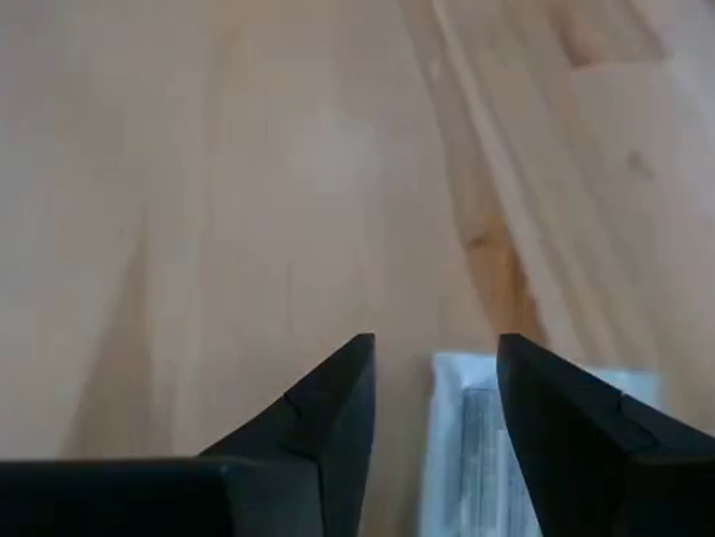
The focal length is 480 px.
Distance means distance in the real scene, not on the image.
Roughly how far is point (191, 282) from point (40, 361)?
0.124 feet

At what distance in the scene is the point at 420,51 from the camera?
171 millimetres

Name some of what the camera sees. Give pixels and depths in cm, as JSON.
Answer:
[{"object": "packet", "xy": [466, 433], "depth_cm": 11.0}]

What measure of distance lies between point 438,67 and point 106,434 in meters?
0.148

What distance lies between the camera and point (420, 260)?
0.431 feet

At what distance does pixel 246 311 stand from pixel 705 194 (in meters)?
0.142

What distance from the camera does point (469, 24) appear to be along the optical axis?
7.05 inches

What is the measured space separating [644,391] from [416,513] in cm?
6.3

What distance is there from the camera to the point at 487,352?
0.119 meters

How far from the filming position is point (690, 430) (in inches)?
2.37

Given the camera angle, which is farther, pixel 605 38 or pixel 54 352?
pixel 605 38

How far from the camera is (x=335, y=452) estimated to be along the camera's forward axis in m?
0.066

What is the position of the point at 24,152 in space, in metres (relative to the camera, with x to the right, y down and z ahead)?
(-0.097, -0.034, 0.149)

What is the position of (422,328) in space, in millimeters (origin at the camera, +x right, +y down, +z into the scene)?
(17, 15, 122)

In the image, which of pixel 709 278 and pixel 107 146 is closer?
pixel 709 278

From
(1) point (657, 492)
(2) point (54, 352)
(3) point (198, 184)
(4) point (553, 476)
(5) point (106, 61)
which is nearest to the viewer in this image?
(1) point (657, 492)

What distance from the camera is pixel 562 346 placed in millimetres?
119

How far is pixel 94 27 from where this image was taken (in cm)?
17.6
